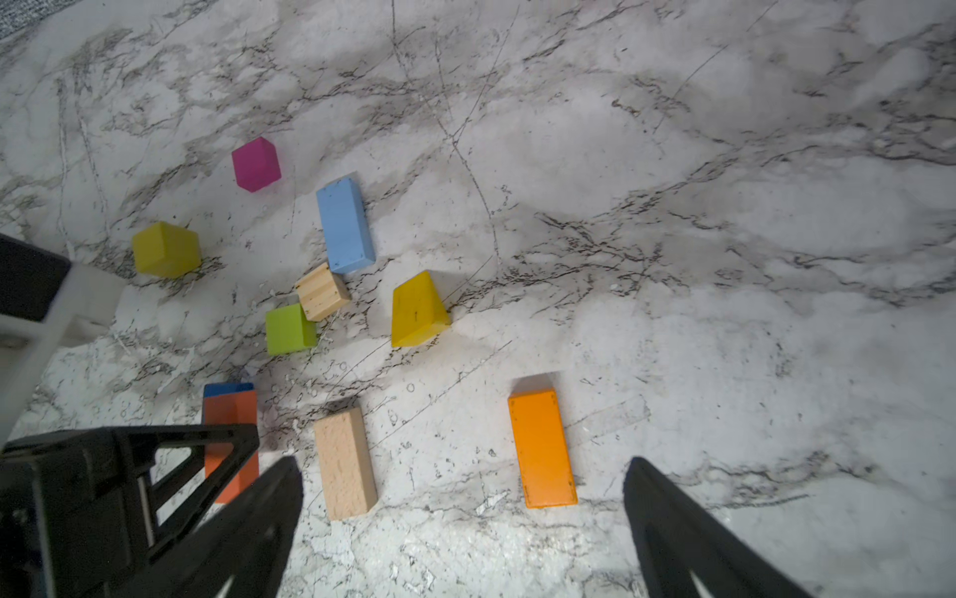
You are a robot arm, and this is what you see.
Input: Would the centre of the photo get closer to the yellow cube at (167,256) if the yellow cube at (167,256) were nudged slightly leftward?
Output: no
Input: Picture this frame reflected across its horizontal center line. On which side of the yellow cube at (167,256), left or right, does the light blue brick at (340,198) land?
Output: right
